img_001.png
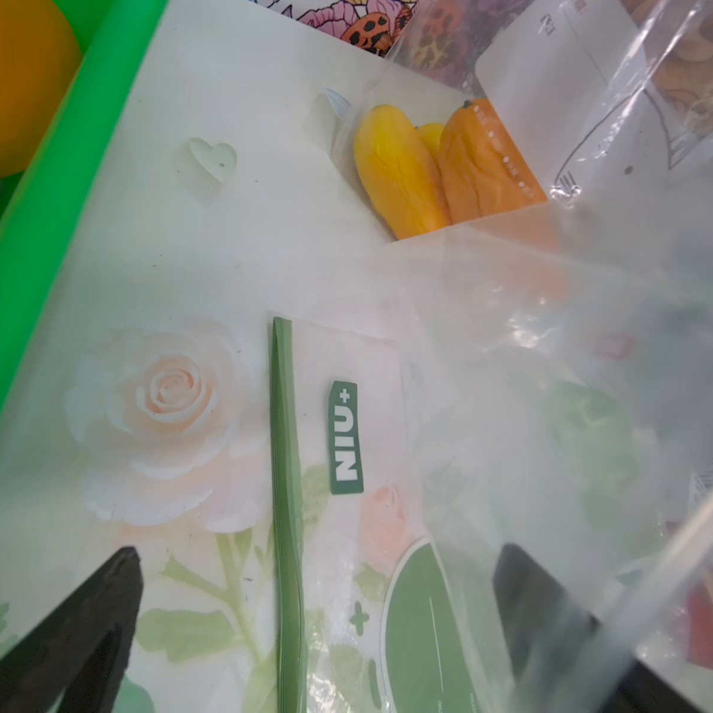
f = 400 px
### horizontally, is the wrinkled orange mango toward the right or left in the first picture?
Right

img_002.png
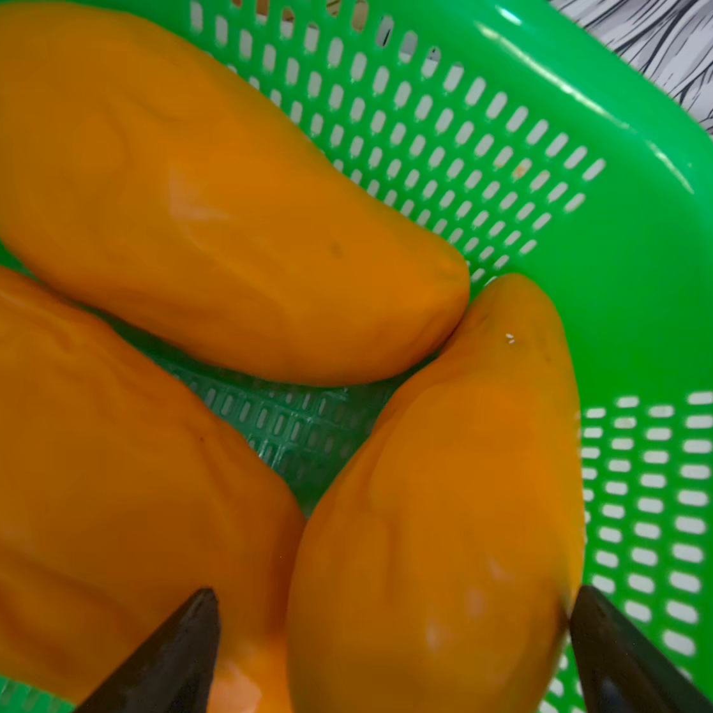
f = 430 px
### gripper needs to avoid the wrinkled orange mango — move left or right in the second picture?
Right

